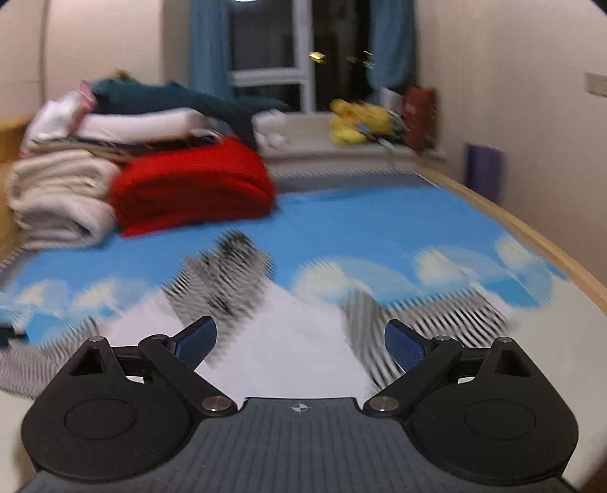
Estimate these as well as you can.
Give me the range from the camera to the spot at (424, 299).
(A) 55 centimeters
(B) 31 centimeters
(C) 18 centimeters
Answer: A
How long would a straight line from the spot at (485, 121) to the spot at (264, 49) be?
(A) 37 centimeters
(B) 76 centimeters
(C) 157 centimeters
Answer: C
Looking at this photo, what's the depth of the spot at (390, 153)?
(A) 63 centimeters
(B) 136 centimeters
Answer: B
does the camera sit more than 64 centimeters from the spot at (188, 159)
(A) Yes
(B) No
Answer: A
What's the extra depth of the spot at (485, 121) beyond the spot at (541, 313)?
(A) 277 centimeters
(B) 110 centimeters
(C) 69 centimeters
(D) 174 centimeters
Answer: C
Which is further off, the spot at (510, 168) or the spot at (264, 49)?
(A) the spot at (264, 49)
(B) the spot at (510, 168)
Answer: A
